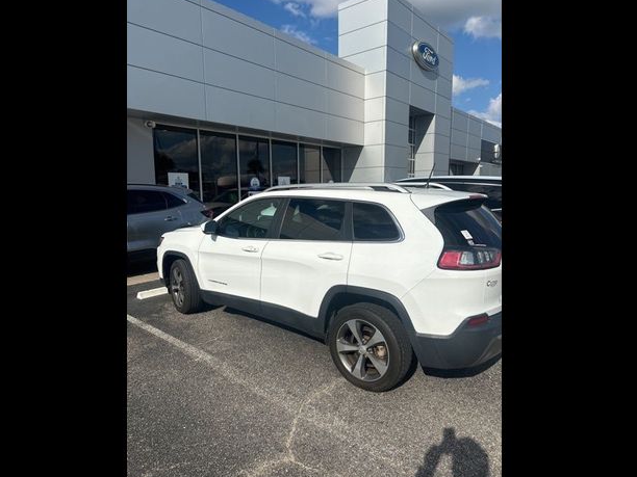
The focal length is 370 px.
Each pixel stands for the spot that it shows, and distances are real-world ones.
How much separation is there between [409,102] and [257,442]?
56.7ft

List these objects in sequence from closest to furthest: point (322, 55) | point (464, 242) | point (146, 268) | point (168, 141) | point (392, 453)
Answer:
point (392, 453) < point (464, 242) < point (146, 268) < point (168, 141) < point (322, 55)

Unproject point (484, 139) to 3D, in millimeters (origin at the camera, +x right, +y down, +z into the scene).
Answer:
(13402, -7984, 30401)

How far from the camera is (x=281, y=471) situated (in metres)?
2.22

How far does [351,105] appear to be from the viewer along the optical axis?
15.5 m

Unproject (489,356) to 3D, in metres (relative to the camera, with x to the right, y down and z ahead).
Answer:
(1.27, 0.88, 2.81)

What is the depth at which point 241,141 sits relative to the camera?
1254cm

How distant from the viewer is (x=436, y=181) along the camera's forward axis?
766cm

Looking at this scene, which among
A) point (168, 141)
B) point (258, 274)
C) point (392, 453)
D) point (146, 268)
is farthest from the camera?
point (168, 141)

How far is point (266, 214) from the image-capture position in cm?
400

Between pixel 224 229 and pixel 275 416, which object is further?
pixel 224 229

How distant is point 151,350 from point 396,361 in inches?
97.3

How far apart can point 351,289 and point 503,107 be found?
230 centimetres

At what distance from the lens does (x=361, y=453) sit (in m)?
2.36

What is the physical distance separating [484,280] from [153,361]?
9.89 ft

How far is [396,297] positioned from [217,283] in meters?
2.27

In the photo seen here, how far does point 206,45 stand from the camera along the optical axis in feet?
34.4

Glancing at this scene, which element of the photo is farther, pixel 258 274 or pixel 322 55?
pixel 322 55

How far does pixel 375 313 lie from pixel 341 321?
13.0 inches

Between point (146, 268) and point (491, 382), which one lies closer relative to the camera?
point (491, 382)

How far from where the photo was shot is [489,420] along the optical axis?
8.84ft

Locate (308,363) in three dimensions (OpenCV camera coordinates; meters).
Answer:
(-0.09, 1.17, 3.50)

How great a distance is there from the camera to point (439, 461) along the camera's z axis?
2.31 meters
